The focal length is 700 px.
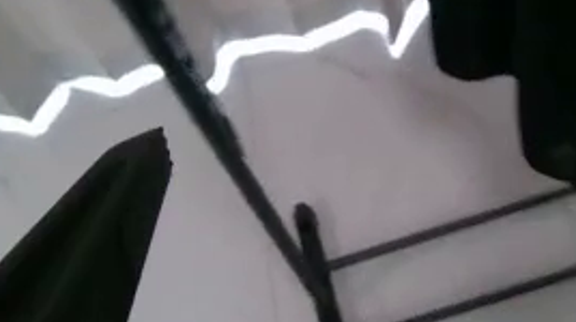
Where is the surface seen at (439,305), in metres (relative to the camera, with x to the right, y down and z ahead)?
(0.248, 0.237, 1.115)

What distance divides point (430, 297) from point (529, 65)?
533 millimetres

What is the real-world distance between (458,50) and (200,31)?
30.04 inches

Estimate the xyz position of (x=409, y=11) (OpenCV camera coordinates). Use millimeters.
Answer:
(255, -310, 1437)

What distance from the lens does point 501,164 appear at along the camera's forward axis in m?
1.222

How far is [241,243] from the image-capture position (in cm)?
126.3

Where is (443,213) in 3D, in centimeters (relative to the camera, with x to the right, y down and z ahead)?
(27.4, 9.3, 119.8)

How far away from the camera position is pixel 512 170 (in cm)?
121.0

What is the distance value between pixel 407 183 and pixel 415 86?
216 mm

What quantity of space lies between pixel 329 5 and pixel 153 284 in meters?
0.663

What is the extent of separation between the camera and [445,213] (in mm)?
1197

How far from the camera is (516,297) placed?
108.8 cm

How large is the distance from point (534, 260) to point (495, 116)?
299mm

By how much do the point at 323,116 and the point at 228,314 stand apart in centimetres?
42.1

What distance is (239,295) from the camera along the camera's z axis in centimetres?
121.2

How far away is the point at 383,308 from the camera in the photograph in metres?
1.138

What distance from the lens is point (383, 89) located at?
1372 mm

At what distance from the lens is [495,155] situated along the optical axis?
123.6 cm
